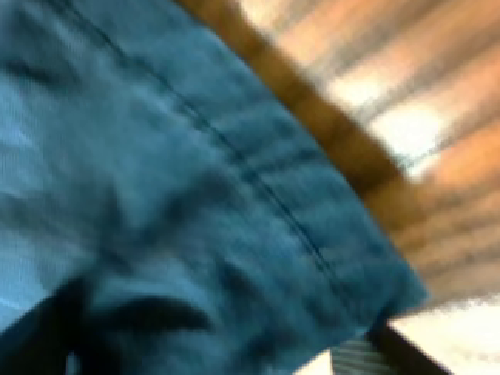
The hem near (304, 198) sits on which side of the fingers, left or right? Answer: Right.
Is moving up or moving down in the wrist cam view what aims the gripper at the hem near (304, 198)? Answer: Up.
